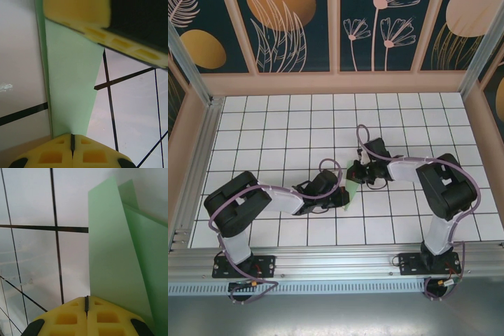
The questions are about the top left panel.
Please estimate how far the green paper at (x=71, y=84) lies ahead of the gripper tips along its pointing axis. About 0.020 meters.
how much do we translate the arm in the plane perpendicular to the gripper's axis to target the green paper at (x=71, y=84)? 0.001 meters to the left, 0.032 meters up.
